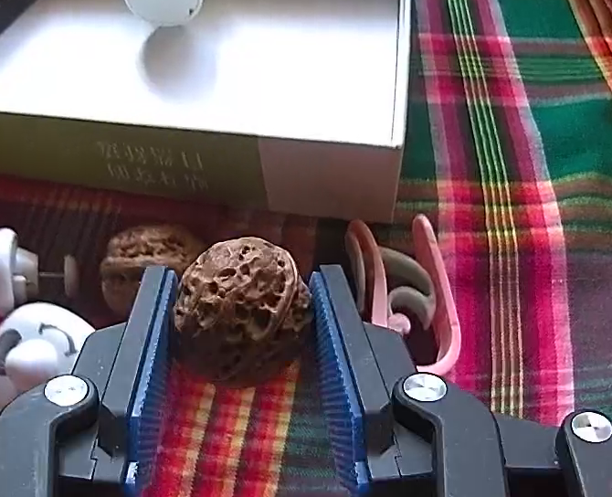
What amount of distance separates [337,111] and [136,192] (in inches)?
2.95

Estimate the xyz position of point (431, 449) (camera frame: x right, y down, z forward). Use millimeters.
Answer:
(19, 30, 79)

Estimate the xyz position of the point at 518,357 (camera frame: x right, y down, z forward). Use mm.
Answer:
(58, 32, 146)

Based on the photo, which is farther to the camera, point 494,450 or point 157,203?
point 157,203

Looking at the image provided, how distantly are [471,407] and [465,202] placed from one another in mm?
100

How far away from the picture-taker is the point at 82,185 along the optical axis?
17.8 centimetres

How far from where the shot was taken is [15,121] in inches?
6.05

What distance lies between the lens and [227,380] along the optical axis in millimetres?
115

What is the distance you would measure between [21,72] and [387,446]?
8.58 inches

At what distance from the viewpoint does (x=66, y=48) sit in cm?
22.0

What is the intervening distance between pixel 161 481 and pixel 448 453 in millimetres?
86

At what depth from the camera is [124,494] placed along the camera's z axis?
2.79 inches

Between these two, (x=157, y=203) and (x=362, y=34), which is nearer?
(x=157, y=203)

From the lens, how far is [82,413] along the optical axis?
0.253ft

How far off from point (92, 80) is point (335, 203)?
119mm

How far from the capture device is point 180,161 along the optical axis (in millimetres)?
157

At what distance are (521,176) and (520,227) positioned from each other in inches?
0.81

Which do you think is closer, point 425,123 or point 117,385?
point 117,385

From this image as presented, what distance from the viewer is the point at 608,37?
21.0 cm

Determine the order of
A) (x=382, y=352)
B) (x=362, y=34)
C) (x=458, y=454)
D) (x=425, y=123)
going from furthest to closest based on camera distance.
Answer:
1. (x=362, y=34)
2. (x=425, y=123)
3. (x=382, y=352)
4. (x=458, y=454)

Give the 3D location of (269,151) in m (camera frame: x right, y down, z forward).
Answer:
(-0.009, -0.026, 0.147)

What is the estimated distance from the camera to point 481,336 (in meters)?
0.15

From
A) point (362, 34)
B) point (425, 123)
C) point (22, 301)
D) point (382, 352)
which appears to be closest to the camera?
point (382, 352)
